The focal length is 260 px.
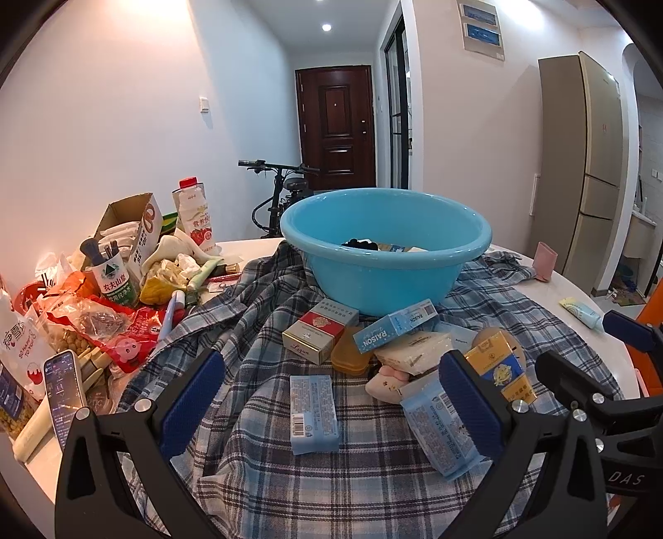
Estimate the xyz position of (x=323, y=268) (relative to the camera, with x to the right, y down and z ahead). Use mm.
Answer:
(-7, -11, 301)

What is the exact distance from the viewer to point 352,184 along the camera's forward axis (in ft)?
12.985

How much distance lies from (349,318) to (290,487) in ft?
0.671

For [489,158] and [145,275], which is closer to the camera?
[145,275]

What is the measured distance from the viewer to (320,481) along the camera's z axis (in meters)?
0.159

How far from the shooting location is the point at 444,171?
1.389m

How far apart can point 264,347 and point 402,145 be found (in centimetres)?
252.3

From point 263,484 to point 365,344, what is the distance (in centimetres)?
16.7

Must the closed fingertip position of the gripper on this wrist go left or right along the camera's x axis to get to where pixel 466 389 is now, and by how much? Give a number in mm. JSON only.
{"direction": "right", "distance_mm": 53}

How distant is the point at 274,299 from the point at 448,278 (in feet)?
0.779

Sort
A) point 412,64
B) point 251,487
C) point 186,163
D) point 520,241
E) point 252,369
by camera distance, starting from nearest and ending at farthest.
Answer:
point 251,487, point 252,369, point 186,163, point 412,64, point 520,241

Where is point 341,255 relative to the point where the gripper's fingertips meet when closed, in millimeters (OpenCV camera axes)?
(11, -56, 112)

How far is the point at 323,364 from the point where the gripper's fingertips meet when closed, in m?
0.156

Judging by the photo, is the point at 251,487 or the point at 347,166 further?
the point at 347,166

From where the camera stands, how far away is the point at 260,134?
1.968 m

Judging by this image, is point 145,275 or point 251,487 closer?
point 251,487

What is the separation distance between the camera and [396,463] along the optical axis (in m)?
0.168

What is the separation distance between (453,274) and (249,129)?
6.563 feet

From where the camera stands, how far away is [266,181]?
2.186 m

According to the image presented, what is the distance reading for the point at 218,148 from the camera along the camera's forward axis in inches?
51.11

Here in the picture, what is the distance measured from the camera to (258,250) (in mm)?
561

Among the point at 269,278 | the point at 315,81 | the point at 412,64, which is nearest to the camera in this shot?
the point at 269,278

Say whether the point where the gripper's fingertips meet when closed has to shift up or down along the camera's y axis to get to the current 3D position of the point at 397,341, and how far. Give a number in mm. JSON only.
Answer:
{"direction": "down", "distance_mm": 29}

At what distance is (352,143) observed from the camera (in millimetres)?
3614

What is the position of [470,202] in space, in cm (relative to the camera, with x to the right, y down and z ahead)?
(94.9, -50.4, 146.9)

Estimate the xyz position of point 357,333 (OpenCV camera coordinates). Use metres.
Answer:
(0.029, 0.058, 0.257)

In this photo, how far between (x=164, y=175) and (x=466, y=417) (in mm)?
1212
